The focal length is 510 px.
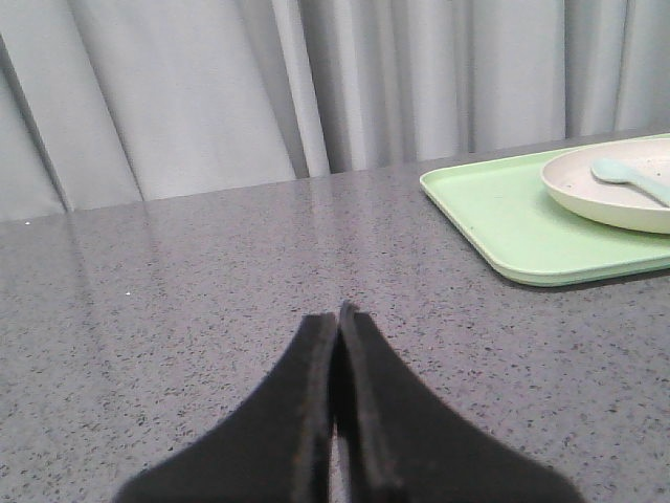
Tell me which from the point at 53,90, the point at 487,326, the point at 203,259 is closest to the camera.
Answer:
the point at 487,326

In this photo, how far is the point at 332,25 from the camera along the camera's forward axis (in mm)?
595

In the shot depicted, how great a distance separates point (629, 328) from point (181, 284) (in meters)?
0.300

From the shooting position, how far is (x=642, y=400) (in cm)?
22.0

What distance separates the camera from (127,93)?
60.0 cm

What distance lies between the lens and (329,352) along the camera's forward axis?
0.095 meters

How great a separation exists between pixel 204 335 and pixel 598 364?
21.8 centimetres

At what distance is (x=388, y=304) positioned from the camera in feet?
1.062

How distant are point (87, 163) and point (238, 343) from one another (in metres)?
0.422

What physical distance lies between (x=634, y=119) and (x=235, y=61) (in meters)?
0.498

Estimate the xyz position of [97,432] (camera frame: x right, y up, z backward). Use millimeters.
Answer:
(-114, -98, -248)

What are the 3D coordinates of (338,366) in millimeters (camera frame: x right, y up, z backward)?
(1, -27, -100)

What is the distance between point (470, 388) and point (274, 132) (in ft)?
1.494

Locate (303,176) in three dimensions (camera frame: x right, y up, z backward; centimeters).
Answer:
(-4.3, 6.7, -66.3)

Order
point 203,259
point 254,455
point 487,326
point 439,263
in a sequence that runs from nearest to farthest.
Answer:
point 254,455 → point 487,326 → point 439,263 → point 203,259

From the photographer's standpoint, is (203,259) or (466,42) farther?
(466,42)

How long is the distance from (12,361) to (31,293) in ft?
0.362

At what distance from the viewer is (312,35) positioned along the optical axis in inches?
23.84

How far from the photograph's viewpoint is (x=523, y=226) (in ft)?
1.339

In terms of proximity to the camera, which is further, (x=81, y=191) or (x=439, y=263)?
(x=81, y=191)

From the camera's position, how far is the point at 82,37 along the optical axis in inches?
22.65

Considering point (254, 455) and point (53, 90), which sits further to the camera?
point (53, 90)

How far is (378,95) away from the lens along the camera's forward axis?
63.5 cm
